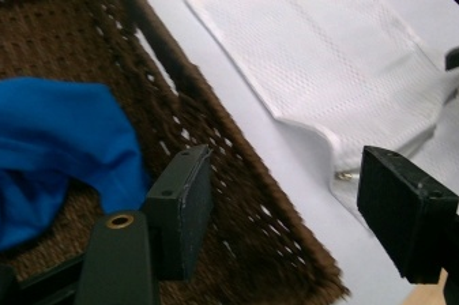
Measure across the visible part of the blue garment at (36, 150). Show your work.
True size ≈ 9.6 cm
Edges: (16, 79), (55, 214)
Size in the image = √((55 - 16)² + (214 - 79)²) = 141 px
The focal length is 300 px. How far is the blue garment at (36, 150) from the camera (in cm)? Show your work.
Distance from the camera = focal length · true size / size in the image = 300 · 9.6 / 141 = 20.4 cm
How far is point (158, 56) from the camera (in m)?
0.20
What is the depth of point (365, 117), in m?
0.34
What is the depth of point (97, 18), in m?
0.29
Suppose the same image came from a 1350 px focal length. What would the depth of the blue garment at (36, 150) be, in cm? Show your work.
Distance from the camera = focal length · true size / size in the image = 1350 · 9.6 / 141 = 91.9 cm
